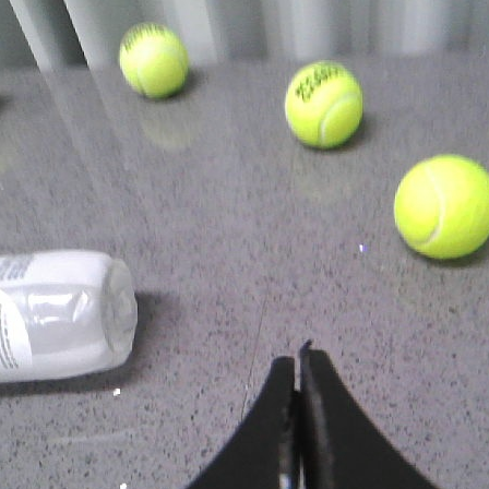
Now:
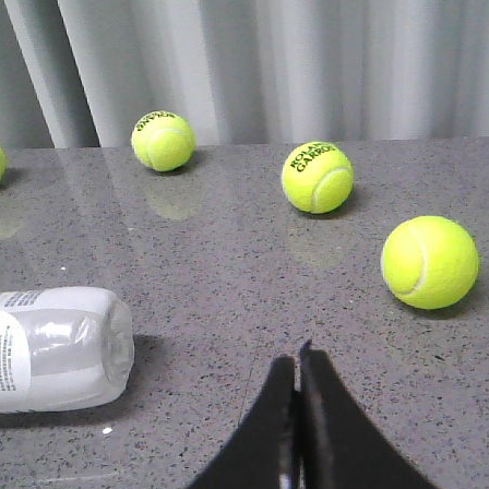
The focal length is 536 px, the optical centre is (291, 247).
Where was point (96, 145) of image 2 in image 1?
[82, 63]
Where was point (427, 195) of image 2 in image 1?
[442, 123]
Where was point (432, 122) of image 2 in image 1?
[449, 33]
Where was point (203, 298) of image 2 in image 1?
[207, 246]
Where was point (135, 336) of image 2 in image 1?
[138, 291]
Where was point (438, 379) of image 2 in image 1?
[452, 335]
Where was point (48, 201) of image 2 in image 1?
[36, 134]
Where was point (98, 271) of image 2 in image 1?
[96, 215]
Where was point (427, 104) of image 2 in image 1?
[444, 12]
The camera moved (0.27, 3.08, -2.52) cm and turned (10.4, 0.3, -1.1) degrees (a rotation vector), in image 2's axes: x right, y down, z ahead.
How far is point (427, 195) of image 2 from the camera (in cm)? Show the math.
In image 1: (442, 123)
Lens distortion: small
With the camera's turn undone = (442, 123) rotated by (-10.4, -0.3, 1.1) degrees = (437, 225)
Disparity in y = 225 - 195 = 30 px
Pixels from centre = 225 - 247 = -22 px
Depth = (focal length × move down - pixels from centre × move ahead) / disparity = (536 × 3.08 - (-22) × (-2.52)) / 30 = (1650.88 - 55.44) / 30 = 1595.44 / 30 = 53.2 cm
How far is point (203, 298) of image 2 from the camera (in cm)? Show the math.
In image 1: (207, 246)
Lens distortion: small
With the camera's turn undone = (207, 246) rotated by (-10.4, -0.3, 1.1) degrees = (202, 343)
Disparity in y = 343 - 298 = 45 px
Pixels from centre = 343 - 247 = 96 px
Depth = (focal length × move down - pixels from centre × move ahead) / disparity = (536 × 3.08 - 96 × (-2.52)) / 45 = (1650.88 - (-241.92)) / 45 = 1892.8 / 45 = 42.1 cm
